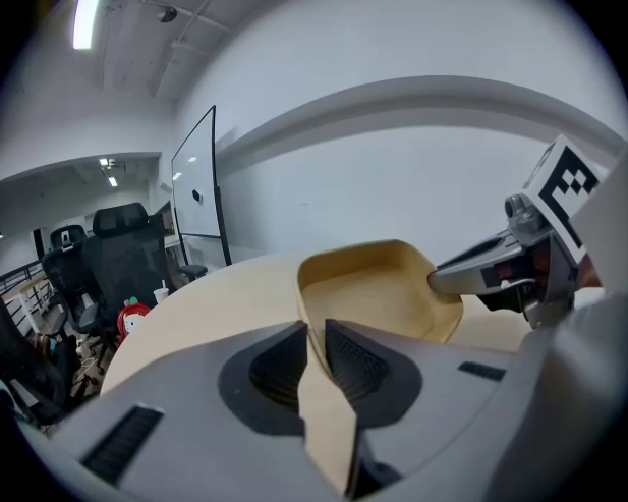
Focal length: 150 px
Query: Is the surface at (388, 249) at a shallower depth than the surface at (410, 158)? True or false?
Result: true
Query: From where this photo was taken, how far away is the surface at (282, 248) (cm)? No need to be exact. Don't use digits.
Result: one hundred eight centimetres
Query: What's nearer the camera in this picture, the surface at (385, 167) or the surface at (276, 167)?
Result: the surface at (385, 167)
